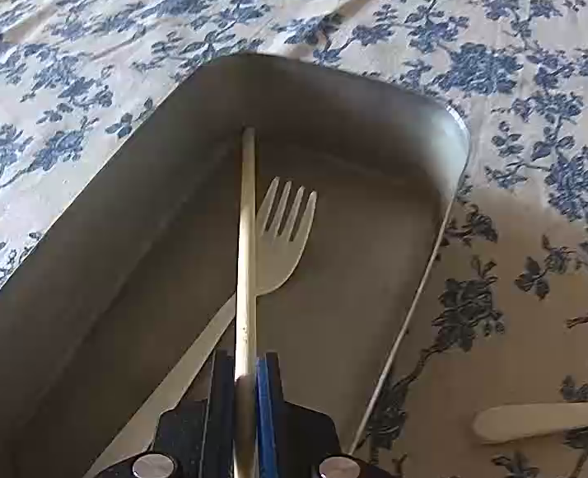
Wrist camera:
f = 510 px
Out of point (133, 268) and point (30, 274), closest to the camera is point (30, 274).
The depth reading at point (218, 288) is twenty-one centimetres.
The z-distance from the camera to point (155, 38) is thirty-three centimetres.
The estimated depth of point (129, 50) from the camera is thirty-two centimetres.
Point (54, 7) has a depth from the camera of thirty-eight centimetres.
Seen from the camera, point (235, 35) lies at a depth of thirty-three centimetres.
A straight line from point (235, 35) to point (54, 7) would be nineteen centimetres long.
